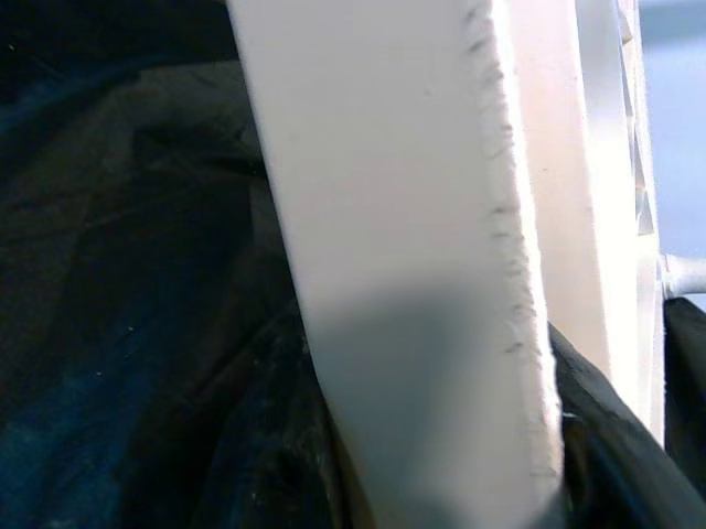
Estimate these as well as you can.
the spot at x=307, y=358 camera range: 7 centimeters.
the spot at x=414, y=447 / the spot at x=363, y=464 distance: 1 centimeter.
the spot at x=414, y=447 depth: 6 centimeters.
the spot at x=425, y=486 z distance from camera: 6 centimeters.
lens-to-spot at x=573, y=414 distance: 6 centimeters.
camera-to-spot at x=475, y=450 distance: 6 centimeters.
